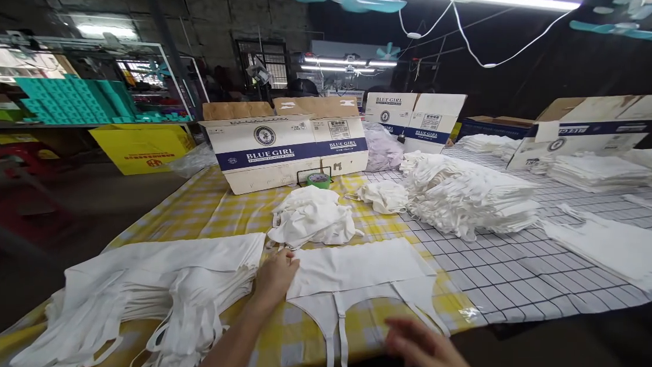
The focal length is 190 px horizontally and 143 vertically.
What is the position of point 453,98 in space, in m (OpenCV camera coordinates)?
(0.646, -0.577, 0.859)

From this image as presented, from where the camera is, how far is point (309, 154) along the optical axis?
2.493 ft

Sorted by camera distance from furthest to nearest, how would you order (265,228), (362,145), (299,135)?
1. (362,145)
2. (299,135)
3. (265,228)

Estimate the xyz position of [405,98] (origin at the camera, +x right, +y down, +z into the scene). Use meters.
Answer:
(0.478, -0.681, 1.038)

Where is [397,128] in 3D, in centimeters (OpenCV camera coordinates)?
(47.1, -48.0, 115.6)

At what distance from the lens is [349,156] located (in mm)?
835

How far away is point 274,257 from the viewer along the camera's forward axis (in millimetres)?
390

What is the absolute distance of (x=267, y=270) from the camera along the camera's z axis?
1.210 feet

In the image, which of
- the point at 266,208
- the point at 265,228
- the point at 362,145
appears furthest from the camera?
the point at 362,145

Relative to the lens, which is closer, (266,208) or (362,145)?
(266,208)

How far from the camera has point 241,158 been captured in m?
0.691

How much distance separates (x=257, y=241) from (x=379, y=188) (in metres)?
0.421

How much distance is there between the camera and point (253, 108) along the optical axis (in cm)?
69.1

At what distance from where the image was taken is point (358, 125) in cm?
82.6

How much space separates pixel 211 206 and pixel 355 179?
22.80 inches

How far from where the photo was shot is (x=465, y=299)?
370 millimetres

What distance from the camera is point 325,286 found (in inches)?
15.61

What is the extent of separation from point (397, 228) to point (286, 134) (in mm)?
589

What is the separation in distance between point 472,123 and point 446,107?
1766 millimetres

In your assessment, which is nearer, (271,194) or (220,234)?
(220,234)

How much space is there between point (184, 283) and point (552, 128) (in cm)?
146.8

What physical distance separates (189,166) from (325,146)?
0.668 meters
